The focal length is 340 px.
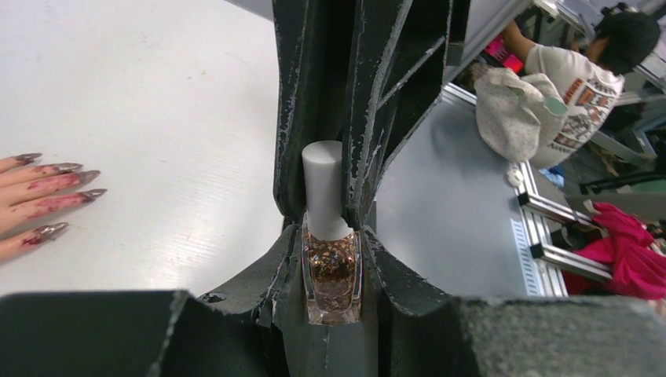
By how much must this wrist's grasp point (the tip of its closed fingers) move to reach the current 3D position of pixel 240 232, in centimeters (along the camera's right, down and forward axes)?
(-12.2, 3.4, 28.6)

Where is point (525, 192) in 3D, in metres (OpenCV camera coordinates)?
(0.423, 0.002, 0.763)

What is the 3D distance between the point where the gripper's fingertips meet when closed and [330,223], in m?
0.038

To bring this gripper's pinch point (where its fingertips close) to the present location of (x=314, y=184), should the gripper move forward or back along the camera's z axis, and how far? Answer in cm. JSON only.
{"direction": "back", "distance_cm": 4.3}

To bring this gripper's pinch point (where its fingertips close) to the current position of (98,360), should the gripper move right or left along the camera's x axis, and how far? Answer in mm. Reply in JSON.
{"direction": "left", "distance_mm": 19}

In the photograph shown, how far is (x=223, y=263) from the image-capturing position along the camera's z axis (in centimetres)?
40.8

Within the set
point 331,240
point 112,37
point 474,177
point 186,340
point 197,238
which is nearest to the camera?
point 186,340

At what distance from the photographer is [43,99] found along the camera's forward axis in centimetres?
40.1

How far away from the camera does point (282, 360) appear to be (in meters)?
0.076

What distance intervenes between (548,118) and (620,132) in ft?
11.123

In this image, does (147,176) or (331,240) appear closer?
(331,240)

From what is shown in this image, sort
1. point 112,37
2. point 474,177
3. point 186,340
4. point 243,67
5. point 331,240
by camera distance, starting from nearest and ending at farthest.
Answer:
point 186,340
point 331,240
point 112,37
point 243,67
point 474,177

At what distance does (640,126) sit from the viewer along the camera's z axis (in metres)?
3.148

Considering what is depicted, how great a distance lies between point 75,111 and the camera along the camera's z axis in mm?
412

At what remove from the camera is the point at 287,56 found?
0.340 feet

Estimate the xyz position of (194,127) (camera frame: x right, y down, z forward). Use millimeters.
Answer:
(-200, -90, 476)

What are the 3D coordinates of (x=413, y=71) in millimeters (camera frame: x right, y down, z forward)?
(27, -42, 119)

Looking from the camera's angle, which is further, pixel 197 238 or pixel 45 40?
pixel 45 40

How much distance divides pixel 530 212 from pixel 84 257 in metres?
0.812

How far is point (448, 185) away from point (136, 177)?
54.0cm

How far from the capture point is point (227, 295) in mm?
74

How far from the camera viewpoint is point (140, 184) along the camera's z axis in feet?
1.337

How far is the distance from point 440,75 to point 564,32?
8.353ft

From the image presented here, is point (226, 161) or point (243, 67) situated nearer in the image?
point (226, 161)

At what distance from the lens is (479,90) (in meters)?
0.813

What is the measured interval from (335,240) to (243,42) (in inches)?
23.08

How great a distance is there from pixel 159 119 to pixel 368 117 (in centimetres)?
44.5
